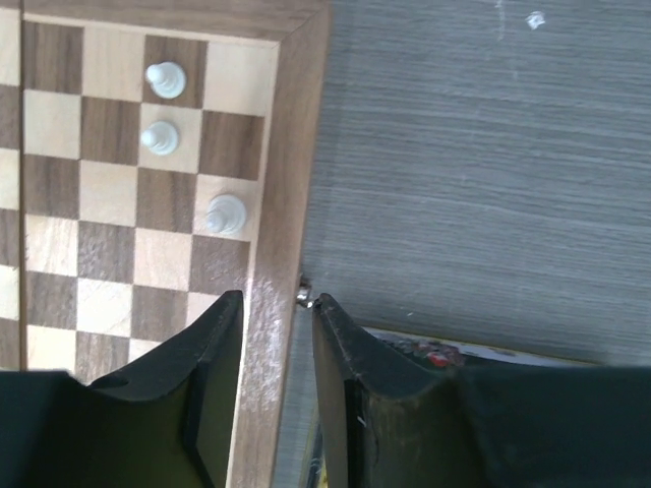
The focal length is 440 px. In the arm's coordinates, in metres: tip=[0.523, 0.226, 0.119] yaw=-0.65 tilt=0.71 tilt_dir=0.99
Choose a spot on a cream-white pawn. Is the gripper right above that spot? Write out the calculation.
Cream-white pawn: pixel (164, 75)
Spot straight below the gripper: (286, 261)
Gap right in the picture: about -0.051 m
Gap up in the picture: about 0.085 m
Picture right, in the arm's axes = (cos(yaw), sin(yaw)) = (cos(-0.65), sin(-0.65)) = (0.796, -0.605)
Picture up, in the arm's axes = (-sin(yaw), cos(yaw)) = (0.605, 0.796)
Move = gap right * picture right + gap up * picture up = -0.051 * (0.796, -0.605) + 0.085 * (0.605, 0.796) = (0.011, 0.099) m
New position = tip + move = (0.523, 0.226) + (0.011, 0.099) = (0.534, 0.325) m
Length of the move = sqrt(0.011^2 + 0.099^2) = 0.100 m
Lined up (within 0.02 m)? 0.100 >= 0.02, so no
